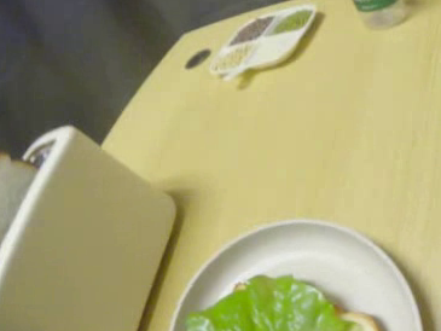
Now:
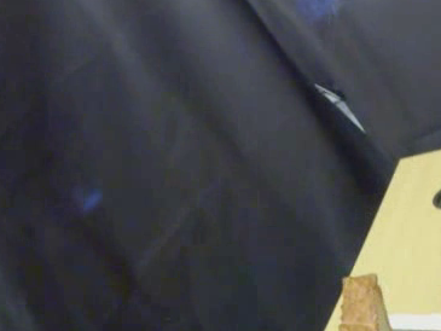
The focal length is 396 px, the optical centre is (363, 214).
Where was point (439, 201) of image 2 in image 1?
[191, 63]
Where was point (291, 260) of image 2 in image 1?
hidden
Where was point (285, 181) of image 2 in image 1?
[79, 63]
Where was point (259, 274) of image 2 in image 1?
hidden
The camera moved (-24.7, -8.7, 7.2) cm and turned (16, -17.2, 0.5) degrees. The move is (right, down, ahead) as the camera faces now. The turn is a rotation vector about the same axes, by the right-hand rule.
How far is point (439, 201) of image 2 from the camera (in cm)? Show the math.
Same point in image 1: (191, 63)
Lens distortion: too large to triangulate
Depth by eye ≈ 68.8 cm
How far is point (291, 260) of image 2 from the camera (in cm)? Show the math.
Same point in image 1: hidden, so can't triangulate
Depth by eye ≈ 88.2 cm
